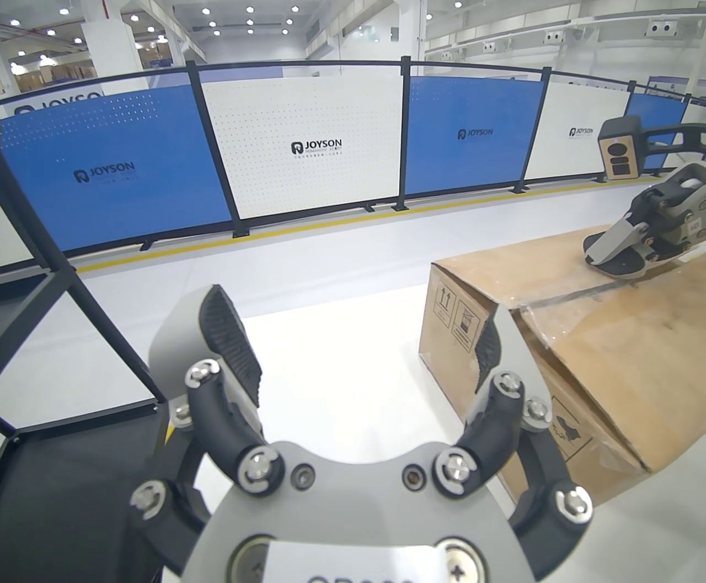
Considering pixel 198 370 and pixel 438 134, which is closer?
pixel 198 370

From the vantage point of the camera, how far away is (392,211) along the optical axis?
8.358ft

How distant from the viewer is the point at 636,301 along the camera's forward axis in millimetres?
219

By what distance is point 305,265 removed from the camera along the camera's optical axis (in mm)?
1836

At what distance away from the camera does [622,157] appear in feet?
0.861

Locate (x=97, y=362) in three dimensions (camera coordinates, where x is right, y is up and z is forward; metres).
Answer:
(-1.257, -0.335, 1.189)

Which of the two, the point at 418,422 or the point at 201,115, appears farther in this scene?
the point at 201,115

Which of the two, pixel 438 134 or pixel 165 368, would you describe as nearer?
pixel 165 368

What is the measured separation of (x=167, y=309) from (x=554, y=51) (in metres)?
7.445

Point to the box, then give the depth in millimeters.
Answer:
[606,353], 180 millimeters

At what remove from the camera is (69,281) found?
37.0 centimetres

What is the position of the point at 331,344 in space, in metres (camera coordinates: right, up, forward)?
(-0.045, -0.085, 0.427)

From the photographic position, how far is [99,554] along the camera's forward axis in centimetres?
35.5

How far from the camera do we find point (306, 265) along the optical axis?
1.824m

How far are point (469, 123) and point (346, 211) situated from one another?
136.1cm

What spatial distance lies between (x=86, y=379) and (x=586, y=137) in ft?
14.919

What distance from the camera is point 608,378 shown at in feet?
0.545

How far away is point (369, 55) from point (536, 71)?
465.9 centimetres
